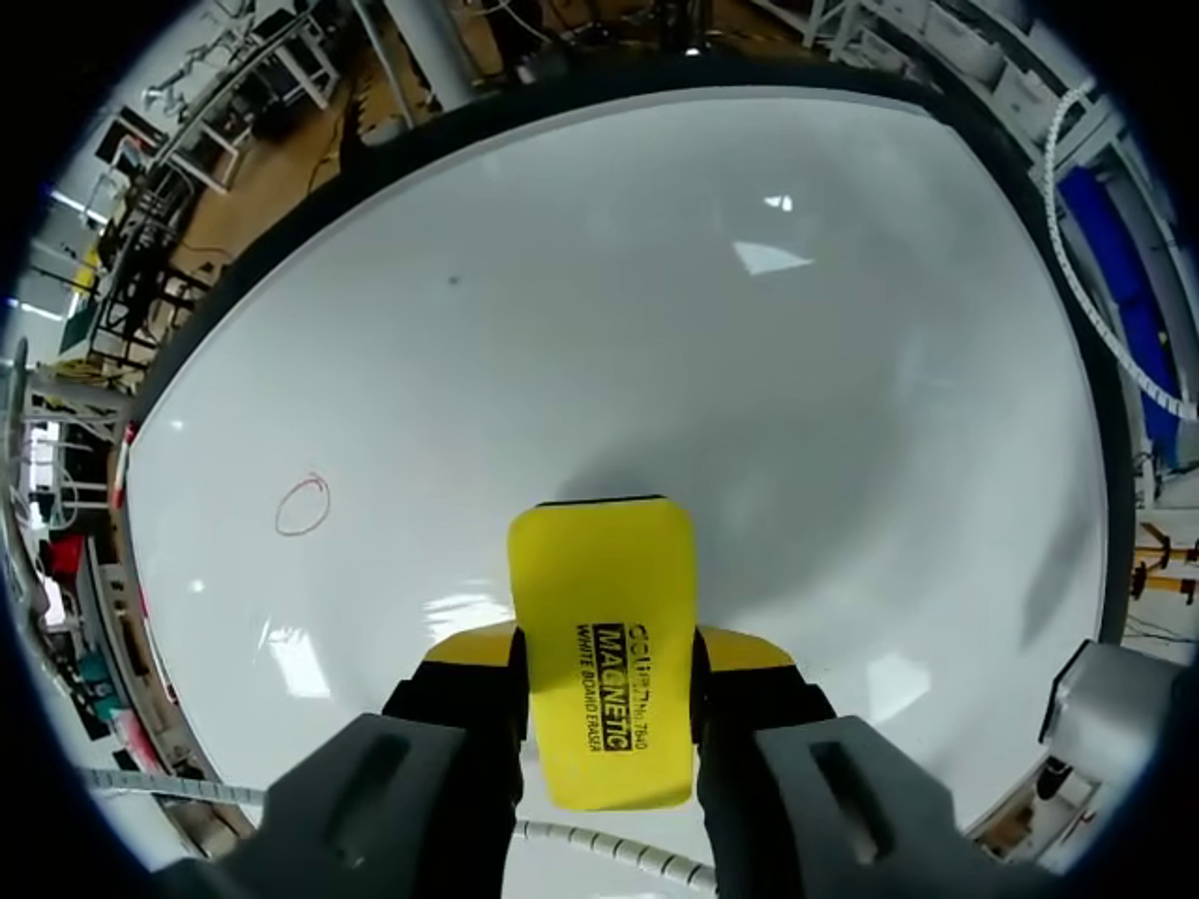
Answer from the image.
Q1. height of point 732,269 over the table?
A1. 0.0cm

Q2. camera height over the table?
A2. 13.7cm

